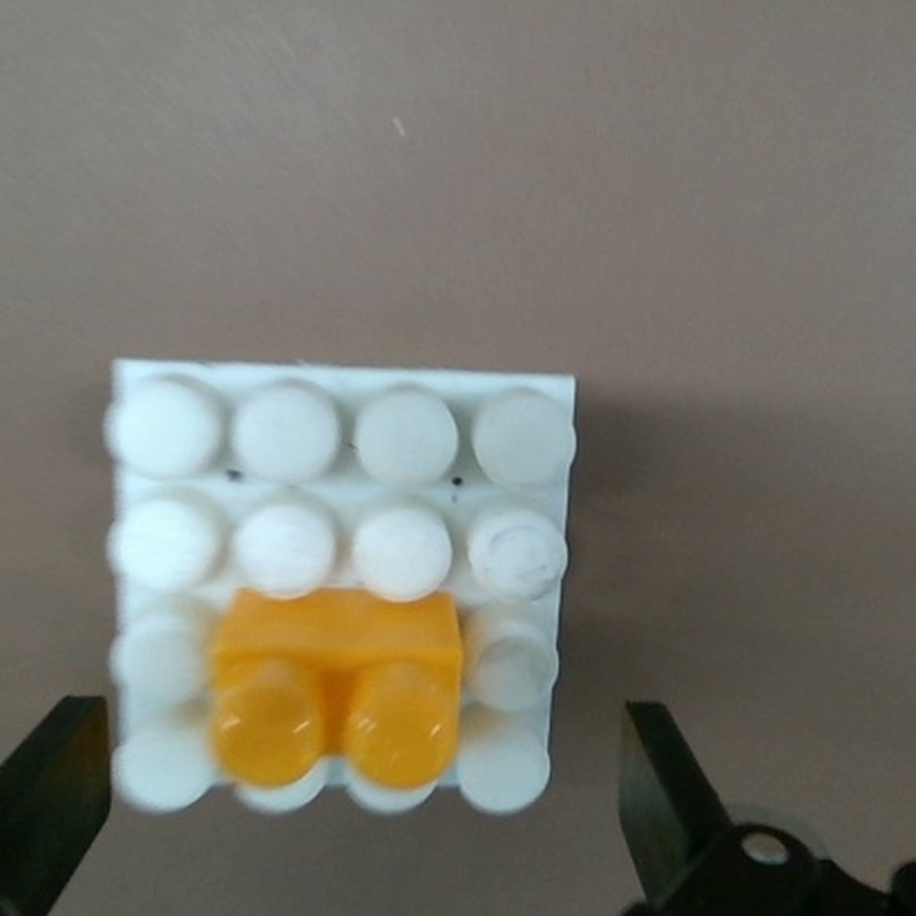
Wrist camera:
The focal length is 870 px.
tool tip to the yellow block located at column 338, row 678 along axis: 49 millimeters
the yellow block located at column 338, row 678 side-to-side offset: left: 11 millimeters
